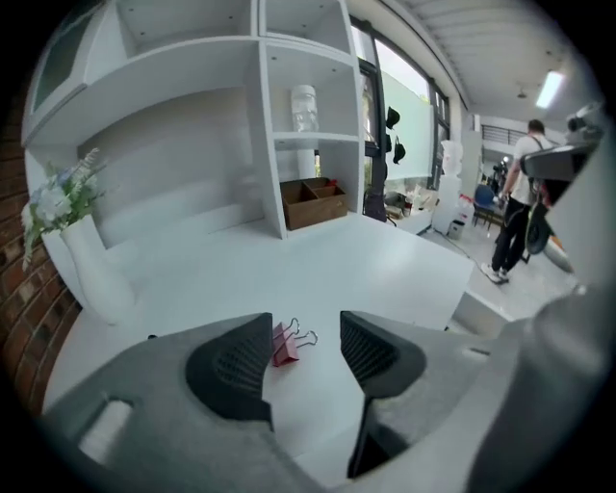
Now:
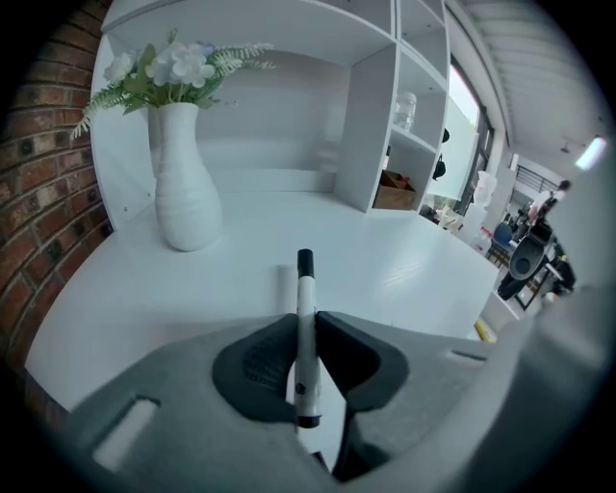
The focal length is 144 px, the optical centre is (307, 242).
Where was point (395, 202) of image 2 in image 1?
[319, 215]
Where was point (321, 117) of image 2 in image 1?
[233, 145]
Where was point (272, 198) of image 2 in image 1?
[192, 248]
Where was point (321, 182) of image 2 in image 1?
[247, 212]
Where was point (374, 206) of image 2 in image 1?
[291, 228]
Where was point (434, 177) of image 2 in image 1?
[395, 161]
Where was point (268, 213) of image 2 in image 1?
[176, 271]
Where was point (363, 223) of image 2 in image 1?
[265, 259]
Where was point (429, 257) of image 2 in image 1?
[337, 292]
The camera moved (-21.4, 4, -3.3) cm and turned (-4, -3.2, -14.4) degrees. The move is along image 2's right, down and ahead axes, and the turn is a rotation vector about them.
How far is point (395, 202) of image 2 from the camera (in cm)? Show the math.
Same point in image 1: (319, 215)
Lens distortion: too large to triangulate
Depth ≈ 43.0 cm
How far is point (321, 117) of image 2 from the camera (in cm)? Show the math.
Same point in image 1: (233, 145)
Lens distortion: too large to triangulate
Depth ≈ 48.4 cm
